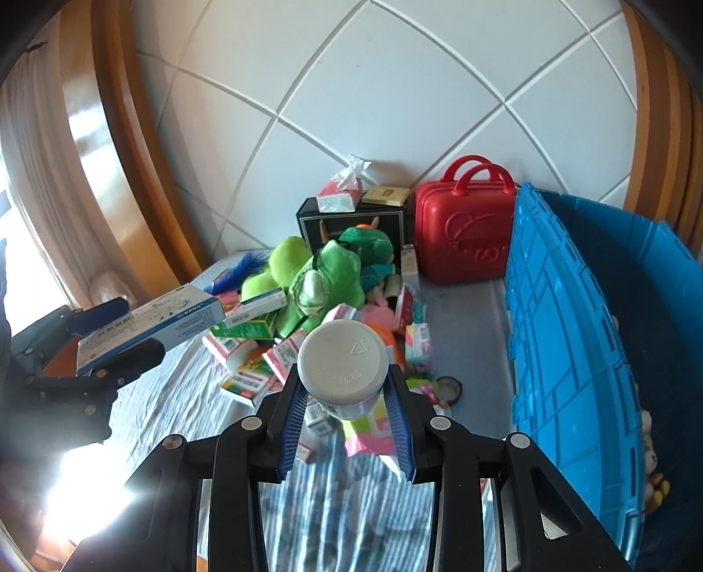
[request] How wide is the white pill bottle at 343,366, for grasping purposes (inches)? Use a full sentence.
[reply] Side to side, the width of the white pill bottle at 343,366 is about 1.3 inches.
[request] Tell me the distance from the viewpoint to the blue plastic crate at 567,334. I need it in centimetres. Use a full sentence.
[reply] In this image, the depth of the blue plastic crate at 567,334 is roughly 19.8 centimetres.
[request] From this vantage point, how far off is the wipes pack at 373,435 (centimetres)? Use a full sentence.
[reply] The wipes pack at 373,435 lies at roughly 32.8 centimetres from the camera.
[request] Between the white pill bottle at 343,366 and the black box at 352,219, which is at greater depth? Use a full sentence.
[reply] As for the white pill bottle at 343,366 and the black box at 352,219, the farther away is the black box.
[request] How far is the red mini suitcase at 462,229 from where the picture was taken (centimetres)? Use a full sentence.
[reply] The camera is separated from the red mini suitcase at 462,229 by 52.3 centimetres.
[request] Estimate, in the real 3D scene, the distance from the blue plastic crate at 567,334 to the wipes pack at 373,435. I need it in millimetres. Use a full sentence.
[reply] Measured in 3D, the distance from the blue plastic crate at 567,334 to the wipes pack at 373,435 is 266 millimetres.
